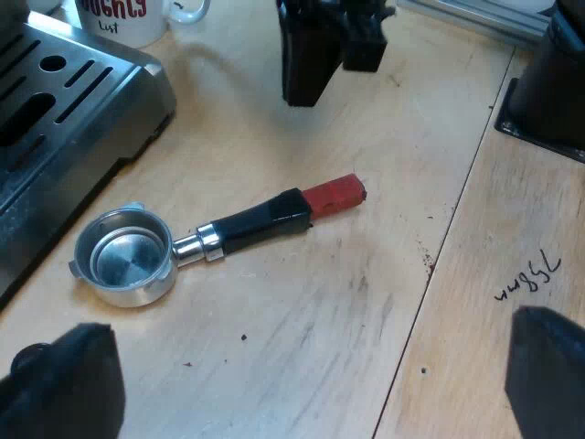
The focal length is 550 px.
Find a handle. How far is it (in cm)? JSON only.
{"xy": [285, 215], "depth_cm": 39.7}
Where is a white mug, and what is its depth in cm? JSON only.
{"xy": [134, 23], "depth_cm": 49.8}
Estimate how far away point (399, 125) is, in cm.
50.1
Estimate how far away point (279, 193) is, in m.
0.441
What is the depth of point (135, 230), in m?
0.375
